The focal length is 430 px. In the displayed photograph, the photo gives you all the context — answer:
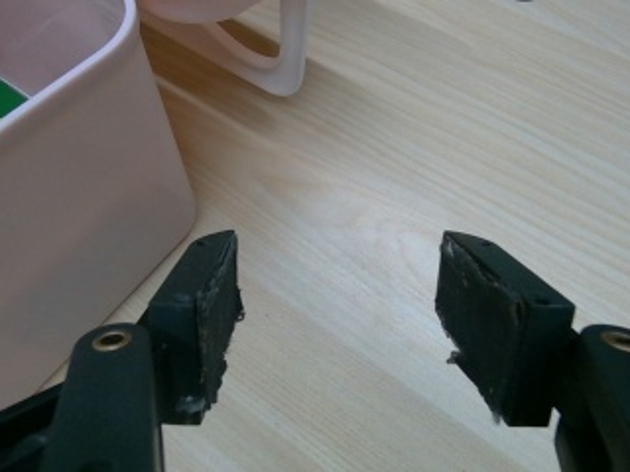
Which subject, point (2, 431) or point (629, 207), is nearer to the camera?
point (2, 431)

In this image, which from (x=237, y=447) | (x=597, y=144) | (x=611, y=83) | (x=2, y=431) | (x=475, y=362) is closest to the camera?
(x=2, y=431)

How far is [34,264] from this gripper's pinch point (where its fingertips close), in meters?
0.104

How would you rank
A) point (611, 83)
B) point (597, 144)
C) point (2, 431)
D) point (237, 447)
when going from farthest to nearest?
point (611, 83) > point (597, 144) > point (237, 447) > point (2, 431)

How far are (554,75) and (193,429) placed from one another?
319 mm

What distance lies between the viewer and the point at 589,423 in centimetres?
6.3

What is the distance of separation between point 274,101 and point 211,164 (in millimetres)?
62

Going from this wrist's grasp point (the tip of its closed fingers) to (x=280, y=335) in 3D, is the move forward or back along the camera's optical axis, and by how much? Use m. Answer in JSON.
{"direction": "forward", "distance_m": 0.099}

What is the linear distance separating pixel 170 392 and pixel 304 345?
0.463 feet

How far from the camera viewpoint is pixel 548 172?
0.870 ft

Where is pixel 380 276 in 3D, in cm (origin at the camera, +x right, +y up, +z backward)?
(3.5, -2.1, -22.9)

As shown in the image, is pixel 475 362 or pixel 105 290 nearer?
pixel 475 362

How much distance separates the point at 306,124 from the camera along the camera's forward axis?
272mm

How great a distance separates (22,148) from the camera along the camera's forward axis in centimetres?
11.2

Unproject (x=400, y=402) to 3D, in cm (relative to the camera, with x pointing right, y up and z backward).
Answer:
(4.0, -7.8, -20.1)

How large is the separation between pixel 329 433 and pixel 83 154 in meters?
0.153

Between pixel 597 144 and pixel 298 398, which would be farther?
pixel 597 144

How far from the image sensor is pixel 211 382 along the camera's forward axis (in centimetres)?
7.7

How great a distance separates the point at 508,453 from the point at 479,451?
0.044 ft

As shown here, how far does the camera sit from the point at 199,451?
187 mm

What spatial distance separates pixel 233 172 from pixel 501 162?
164 millimetres

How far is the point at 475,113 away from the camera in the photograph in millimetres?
284

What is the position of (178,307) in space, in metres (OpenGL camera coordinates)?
(-0.023, -0.012, -0.070)

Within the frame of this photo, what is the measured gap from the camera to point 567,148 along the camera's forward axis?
0.899ft

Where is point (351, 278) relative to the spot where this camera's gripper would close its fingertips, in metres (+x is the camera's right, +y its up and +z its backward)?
(0.014, -0.016, -0.115)

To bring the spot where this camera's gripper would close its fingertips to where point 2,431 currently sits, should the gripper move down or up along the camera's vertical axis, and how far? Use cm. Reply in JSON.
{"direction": "down", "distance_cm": 2.2}

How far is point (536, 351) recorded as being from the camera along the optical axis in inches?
2.81
